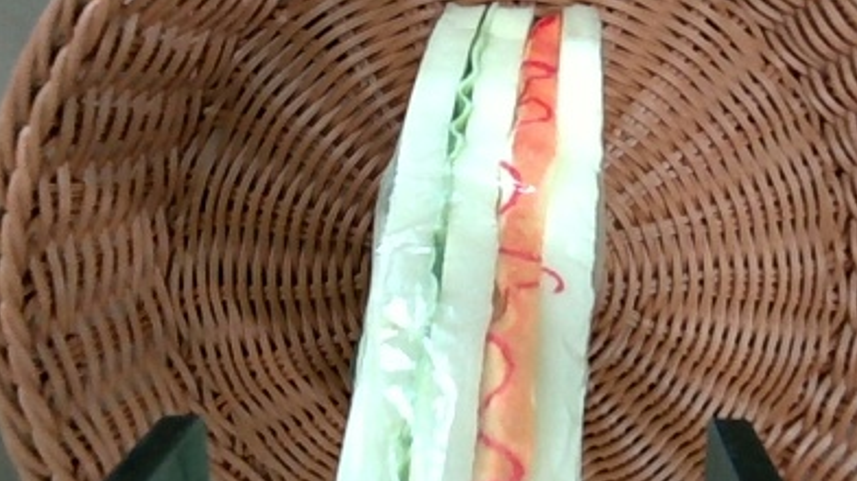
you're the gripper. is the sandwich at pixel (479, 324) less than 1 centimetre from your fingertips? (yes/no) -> no
